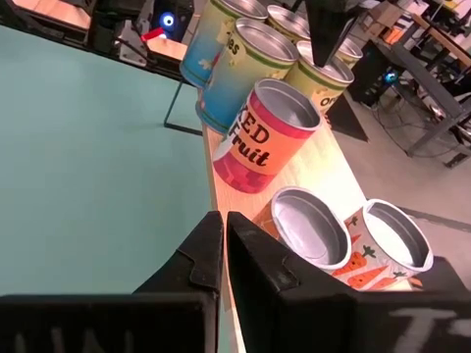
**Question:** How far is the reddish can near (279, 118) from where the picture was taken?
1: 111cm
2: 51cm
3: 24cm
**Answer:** 3

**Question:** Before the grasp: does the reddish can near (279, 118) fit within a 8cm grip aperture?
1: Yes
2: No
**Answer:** 1

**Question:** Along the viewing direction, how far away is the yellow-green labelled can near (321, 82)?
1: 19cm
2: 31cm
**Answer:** 2

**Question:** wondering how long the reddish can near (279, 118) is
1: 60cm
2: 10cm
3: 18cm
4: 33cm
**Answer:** 2

